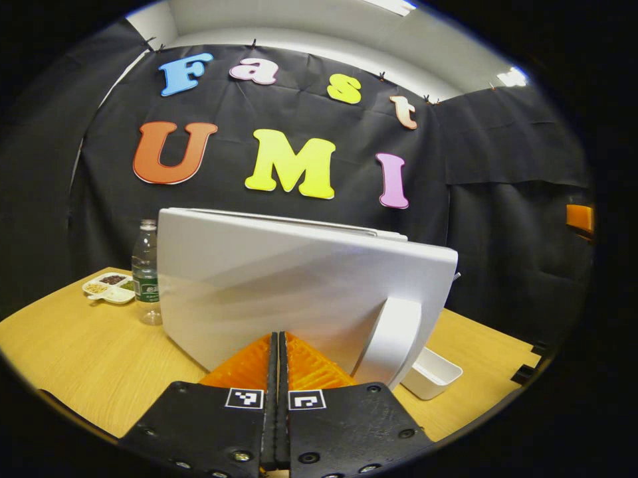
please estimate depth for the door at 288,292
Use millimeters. 140 millimeters
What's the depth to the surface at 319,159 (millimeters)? 784 millimeters
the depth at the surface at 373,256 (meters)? 0.122 meters
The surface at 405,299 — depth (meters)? 0.117 meters
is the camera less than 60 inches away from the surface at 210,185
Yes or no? yes
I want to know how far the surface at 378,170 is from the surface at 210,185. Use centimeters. 67.9 centimeters
